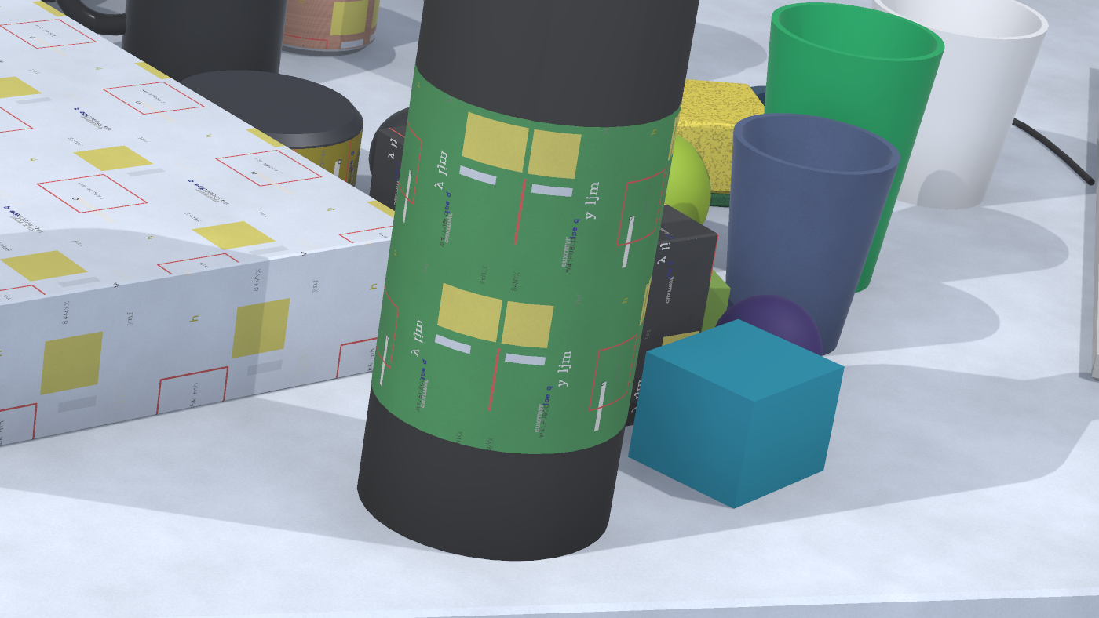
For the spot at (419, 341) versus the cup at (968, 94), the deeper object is the cup at (968, 94).
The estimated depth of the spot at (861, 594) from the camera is 105.0cm.
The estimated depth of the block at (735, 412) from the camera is 108.7cm.
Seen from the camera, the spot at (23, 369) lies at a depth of 105.0cm.
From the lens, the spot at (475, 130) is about 98.2cm away.
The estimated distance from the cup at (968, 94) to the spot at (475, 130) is 46.0cm.
